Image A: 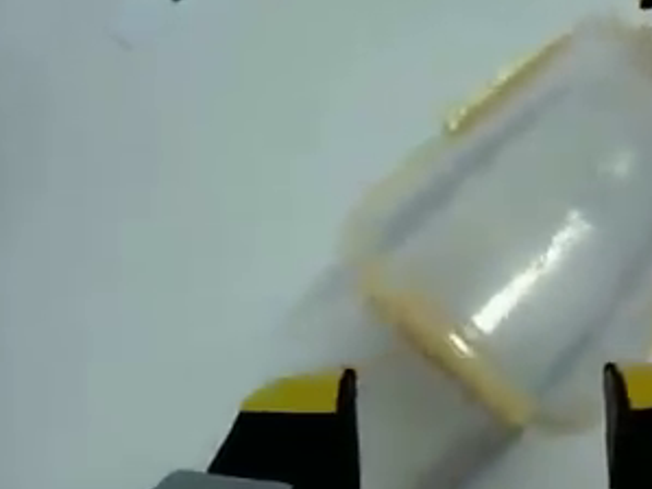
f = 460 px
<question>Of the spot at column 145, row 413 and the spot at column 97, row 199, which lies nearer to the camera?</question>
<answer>the spot at column 145, row 413</answer>
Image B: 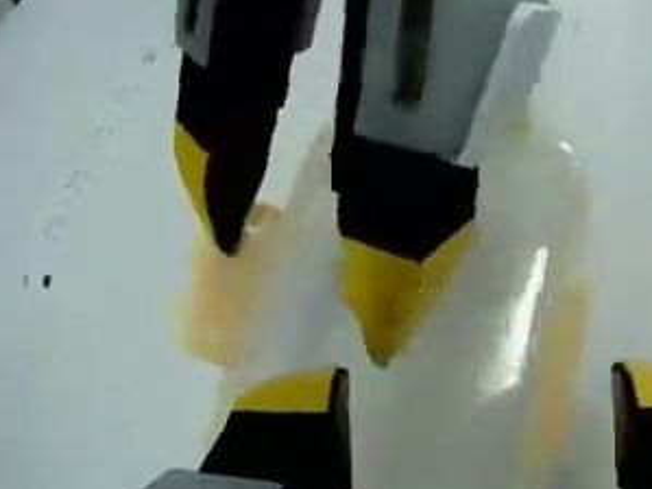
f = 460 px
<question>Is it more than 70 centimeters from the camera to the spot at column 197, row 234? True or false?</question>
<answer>false</answer>
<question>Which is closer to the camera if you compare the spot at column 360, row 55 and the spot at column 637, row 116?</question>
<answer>the spot at column 360, row 55</answer>
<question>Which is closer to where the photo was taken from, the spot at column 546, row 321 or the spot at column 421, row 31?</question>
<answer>the spot at column 421, row 31</answer>
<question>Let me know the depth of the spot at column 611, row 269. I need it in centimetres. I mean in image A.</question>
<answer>20.7 centimeters</answer>
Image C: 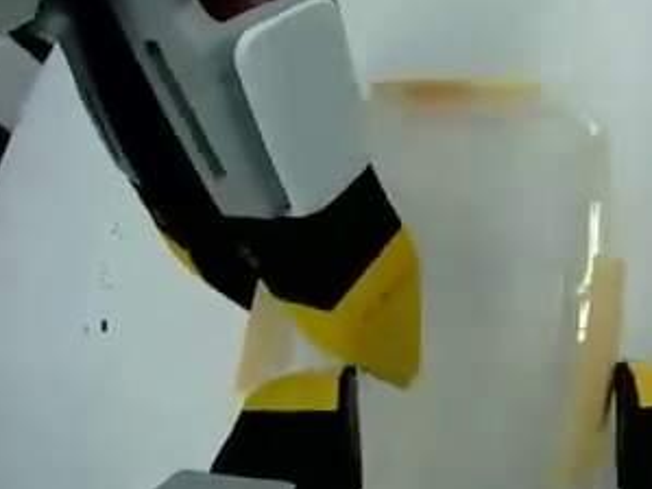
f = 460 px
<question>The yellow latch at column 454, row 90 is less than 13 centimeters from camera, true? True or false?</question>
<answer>false</answer>
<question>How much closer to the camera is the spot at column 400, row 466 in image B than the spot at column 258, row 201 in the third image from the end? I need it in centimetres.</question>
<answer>4.2 centimeters</answer>
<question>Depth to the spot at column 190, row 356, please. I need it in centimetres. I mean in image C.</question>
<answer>29.2 centimeters</answer>
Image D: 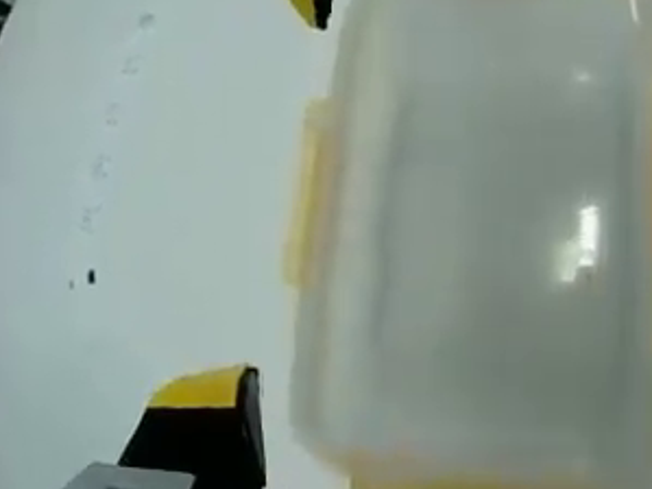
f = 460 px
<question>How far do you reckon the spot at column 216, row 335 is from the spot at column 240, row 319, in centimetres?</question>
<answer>2.1 centimeters</answer>
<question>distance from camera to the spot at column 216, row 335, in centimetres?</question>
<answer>25.9 centimeters</answer>
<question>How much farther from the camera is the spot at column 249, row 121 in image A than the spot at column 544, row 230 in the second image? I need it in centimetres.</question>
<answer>4.7 centimeters</answer>
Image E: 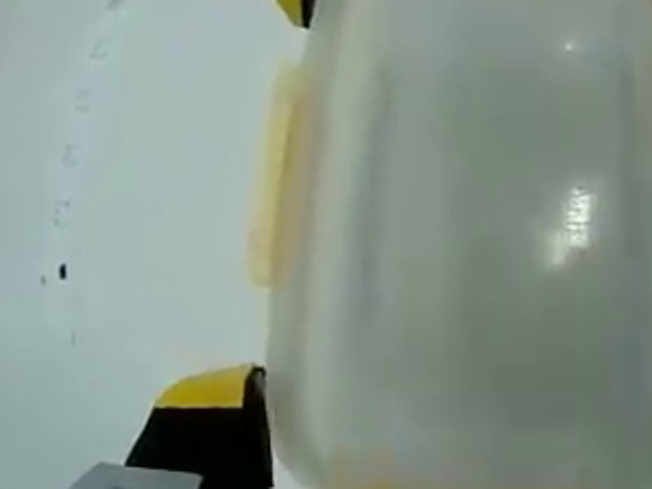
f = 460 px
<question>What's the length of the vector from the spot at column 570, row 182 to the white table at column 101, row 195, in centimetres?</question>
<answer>28.6 centimeters</answer>
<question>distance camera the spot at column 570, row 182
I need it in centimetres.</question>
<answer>11.7 centimeters</answer>
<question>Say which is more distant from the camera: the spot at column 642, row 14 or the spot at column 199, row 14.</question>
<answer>the spot at column 199, row 14</answer>
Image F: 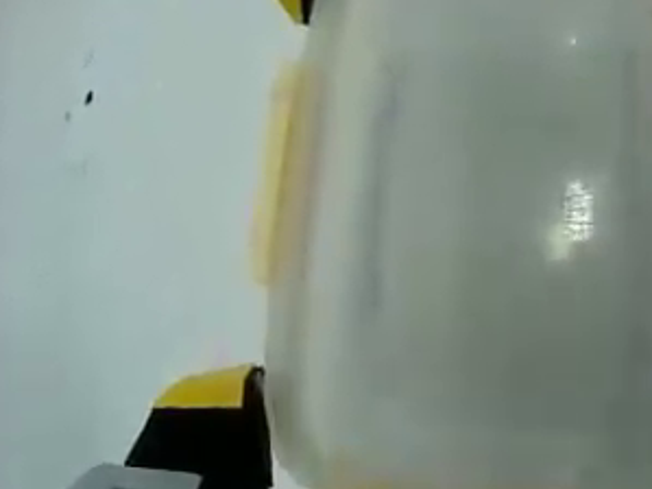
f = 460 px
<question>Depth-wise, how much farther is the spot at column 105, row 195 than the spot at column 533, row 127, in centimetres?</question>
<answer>16.4 centimeters</answer>
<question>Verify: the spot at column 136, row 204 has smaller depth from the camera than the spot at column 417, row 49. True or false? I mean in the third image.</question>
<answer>false</answer>
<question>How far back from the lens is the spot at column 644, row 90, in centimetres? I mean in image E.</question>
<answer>10.8 centimeters</answer>
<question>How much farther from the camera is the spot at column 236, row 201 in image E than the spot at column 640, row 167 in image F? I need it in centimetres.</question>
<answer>12.0 centimeters</answer>
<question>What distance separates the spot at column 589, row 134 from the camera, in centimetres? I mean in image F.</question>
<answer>11.9 centimeters</answer>
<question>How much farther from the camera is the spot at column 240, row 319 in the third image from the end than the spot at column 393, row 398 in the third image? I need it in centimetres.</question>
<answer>4.1 centimeters</answer>
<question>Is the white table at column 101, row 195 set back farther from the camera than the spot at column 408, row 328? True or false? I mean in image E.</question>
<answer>true</answer>
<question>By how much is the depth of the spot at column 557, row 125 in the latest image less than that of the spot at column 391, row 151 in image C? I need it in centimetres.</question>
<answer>12.3 centimeters</answer>
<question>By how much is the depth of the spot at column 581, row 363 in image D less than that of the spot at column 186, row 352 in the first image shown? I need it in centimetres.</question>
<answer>5.8 centimeters</answer>
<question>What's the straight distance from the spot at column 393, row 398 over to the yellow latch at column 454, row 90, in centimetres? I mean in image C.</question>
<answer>16.3 centimeters</answer>
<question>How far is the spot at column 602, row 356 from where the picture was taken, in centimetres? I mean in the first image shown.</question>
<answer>19.4 centimeters</answer>
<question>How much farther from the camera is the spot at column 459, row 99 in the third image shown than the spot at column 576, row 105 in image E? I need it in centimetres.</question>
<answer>11.3 centimeters</answer>
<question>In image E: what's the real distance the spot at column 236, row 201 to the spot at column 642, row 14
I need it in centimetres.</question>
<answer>19.6 centimeters</answer>
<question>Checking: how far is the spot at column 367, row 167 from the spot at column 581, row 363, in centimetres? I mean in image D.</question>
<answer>13.4 centimeters</answer>
